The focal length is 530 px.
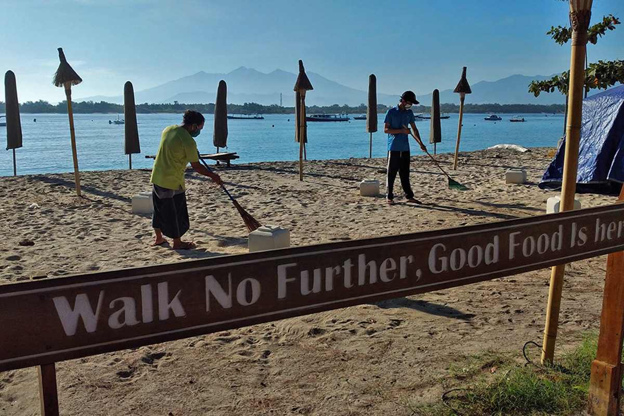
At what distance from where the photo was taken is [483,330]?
12.2 feet

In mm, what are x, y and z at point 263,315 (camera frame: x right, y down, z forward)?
(-150, 335, 1643)

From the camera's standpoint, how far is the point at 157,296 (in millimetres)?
1482

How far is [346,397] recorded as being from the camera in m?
2.88

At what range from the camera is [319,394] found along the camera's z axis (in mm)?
2910

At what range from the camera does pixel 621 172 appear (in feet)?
29.7

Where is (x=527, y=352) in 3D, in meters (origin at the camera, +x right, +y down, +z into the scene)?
(1.37, 0.92, 3.34)

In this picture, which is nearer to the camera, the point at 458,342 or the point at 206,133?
the point at 458,342

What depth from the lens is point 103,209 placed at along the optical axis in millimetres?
8531

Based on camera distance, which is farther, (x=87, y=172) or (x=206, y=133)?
(x=206, y=133)

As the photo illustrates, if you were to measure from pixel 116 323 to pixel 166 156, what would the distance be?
4.29 meters

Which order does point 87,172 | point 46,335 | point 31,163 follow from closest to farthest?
point 46,335 < point 87,172 < point 31,163

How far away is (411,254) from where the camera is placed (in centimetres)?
189

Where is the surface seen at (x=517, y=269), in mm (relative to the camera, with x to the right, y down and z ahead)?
(846, 254, 2168)

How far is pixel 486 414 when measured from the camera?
2.65m

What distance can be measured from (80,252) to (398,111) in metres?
4.81

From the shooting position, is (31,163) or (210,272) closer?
(210,272)

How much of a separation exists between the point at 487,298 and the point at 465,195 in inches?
220

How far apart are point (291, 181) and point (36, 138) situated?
5459cm

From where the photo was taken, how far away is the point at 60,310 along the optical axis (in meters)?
1.37

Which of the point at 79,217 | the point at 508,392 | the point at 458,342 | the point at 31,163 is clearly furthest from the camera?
the point at 31,163

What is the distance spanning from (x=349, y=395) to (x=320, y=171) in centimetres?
1107

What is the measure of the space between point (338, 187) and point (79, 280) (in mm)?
9613
